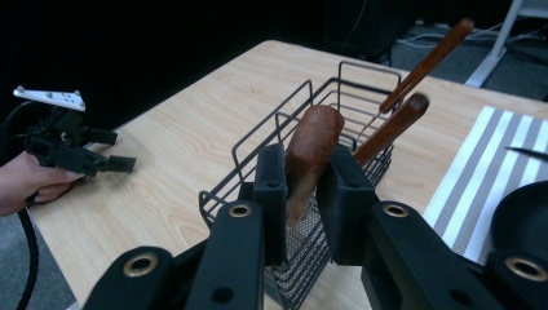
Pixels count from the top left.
Operator: The spot at pixel (522, 60) and the spot at pixel (500, 106): which is further from the camera?
Robot: That would be the spot at pixel (522, 60).
Operator: At which pixel can you see a wooden utensil handle, and how far away, in cm?
Robot: (310, 155), 8.3 centimetres
Operator: depth from camera for the spot at pixel (191, 175)
Robot: Roughly 41.3 centimetres.
